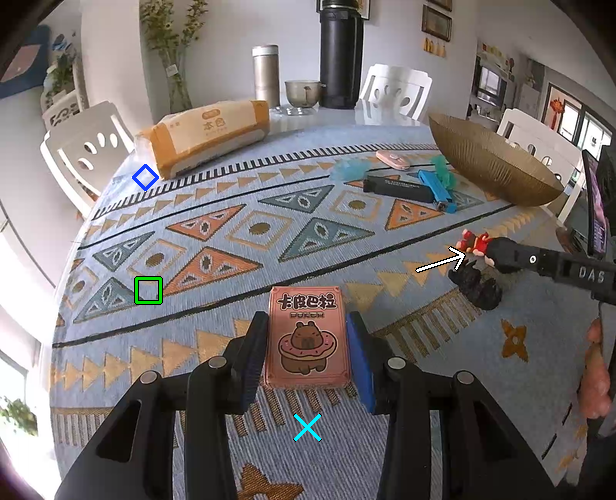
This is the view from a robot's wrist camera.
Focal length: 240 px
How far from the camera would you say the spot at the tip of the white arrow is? 0.182 meters.
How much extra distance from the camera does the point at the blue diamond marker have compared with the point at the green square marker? 0.134 meters.
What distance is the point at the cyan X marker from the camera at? 0.098 meters.
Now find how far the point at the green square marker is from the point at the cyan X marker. 0.149 meters.
